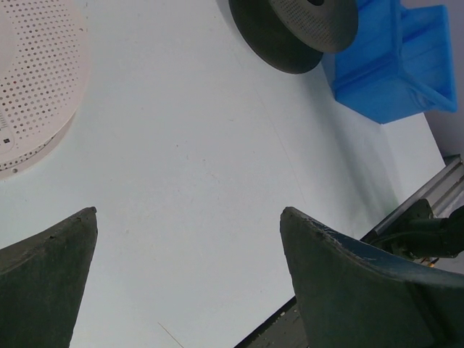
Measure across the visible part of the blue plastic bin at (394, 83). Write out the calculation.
Actual size ≈ 18.4 cm
Opposite edges: (335, 65), (451, 53)
Size in the image = √((451 − 335)² + (65 − 53)²) = 117 px
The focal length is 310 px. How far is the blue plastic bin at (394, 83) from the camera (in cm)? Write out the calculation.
Depth = focal length × actual size ÷ size in the image = 310 × 18.4 ÷ 117 = 48.8 cm
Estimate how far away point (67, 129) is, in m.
0.309
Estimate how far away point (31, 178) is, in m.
0.286
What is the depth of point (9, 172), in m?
0.277
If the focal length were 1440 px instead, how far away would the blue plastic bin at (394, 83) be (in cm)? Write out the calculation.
Depth = focal length × actual size ÷ size in the image = 1440 × 18.4 ÷ 117 = 226.5 cm
